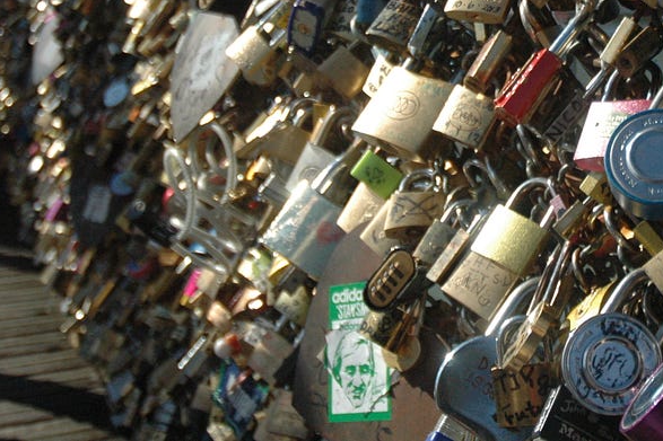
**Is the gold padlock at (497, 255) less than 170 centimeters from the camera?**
Yes

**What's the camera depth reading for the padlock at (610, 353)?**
~77.1 centimeters

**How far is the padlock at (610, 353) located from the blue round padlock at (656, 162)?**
~11.2 centimeters

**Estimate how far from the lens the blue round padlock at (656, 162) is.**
~75.5 centimeters

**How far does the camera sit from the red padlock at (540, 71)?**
~87.9 centimeters

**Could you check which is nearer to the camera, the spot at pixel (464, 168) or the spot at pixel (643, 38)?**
The spot at pixel (643, 38)

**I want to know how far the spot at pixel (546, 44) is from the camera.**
~90.7 centimeters

